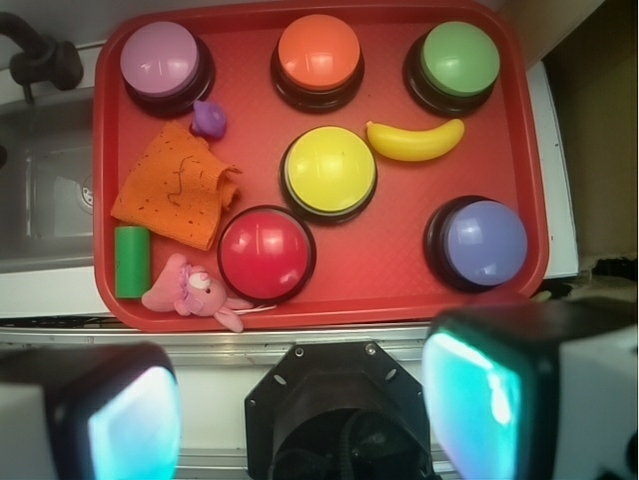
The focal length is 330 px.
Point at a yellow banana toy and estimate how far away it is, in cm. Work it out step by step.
Position in the image: (414, 141)
Opposite edges: (369, 142), (461, 139)
Size in pixels = sqrt((461 - 369)^2 + (142 - 139)^2) = 92 px
Actual size ≈ 8.3 cm
Distance = focal length * actual size / size in pixels = 330 * 8.3 / 92 = 29.8 cm
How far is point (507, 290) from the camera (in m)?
0.283
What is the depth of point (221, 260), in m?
0.275
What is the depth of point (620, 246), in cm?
26.9
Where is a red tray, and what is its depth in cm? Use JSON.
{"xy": [400, 289], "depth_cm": 29.6}
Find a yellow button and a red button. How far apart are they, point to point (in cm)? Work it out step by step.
Yellow button: at (329, 171), depth ≈ 27.1 cm
Red button: at (267, 253), depth ≈ 26.5 cm
Offset across the image ≈ 8.4 cm
Depth offset = 27.1 - 26.5 = 0.6 cm
Distance = sqrt(offset across the image^2 + depth offset^2) = sqrt(8.4^2 + 0.6^2) = 8.4 cm
